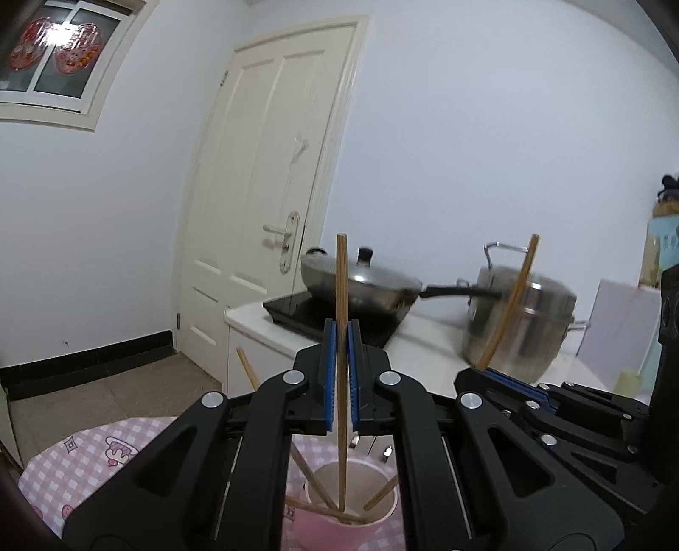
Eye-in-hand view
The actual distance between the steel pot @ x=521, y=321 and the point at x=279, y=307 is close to 51.7 centimeters.
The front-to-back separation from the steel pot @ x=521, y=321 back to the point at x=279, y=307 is 12.5 centimeters.
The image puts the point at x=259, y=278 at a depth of 111.5 centimeters.
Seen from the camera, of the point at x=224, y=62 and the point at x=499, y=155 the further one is the point at x=224, y=62.
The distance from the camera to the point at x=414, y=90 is 81.4 centimeters.
